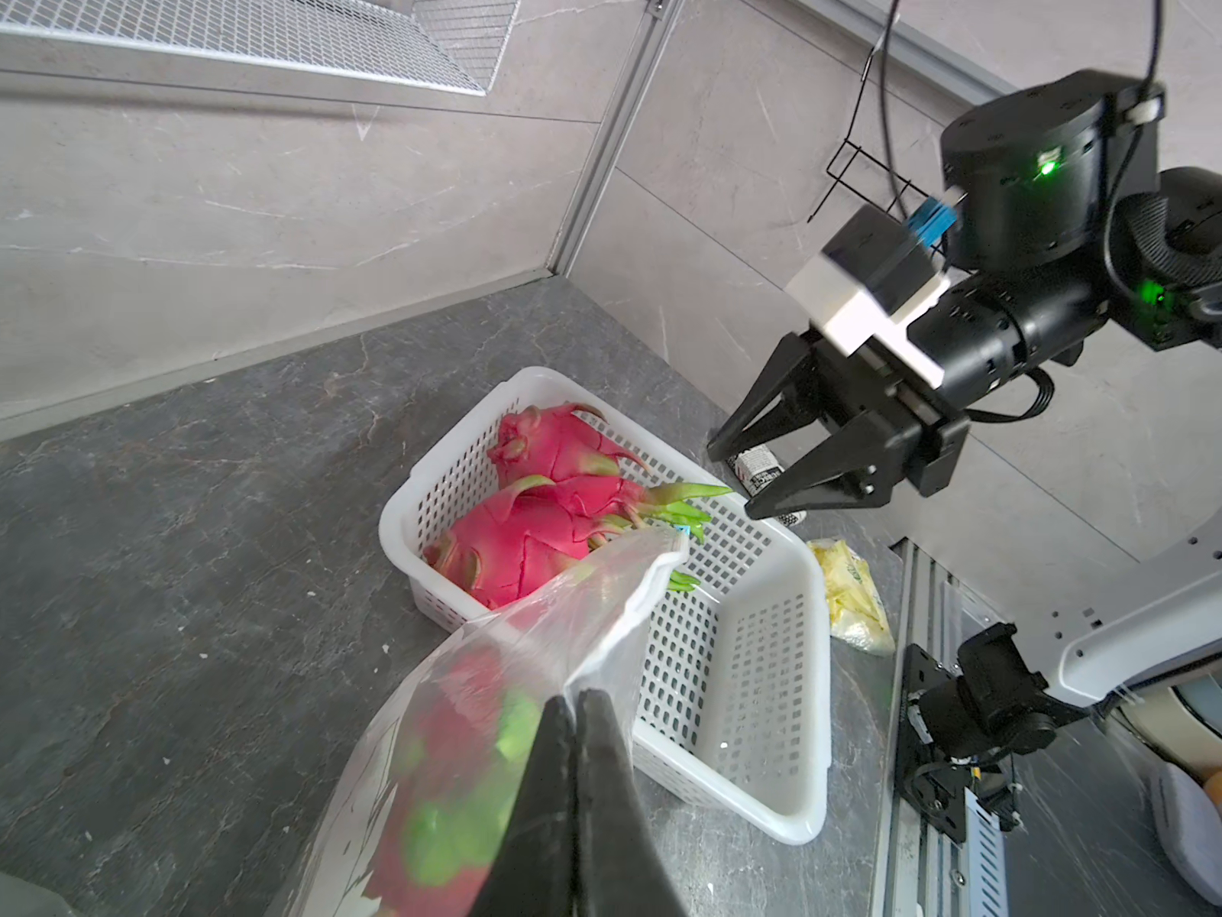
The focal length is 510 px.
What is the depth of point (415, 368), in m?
0.61
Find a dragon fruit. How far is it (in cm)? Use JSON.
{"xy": [550, 444], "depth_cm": 43.5}
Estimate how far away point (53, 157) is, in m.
0.33
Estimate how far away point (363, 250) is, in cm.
58.5
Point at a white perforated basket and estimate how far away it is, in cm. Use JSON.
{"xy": [733, 730], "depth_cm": 43.7}
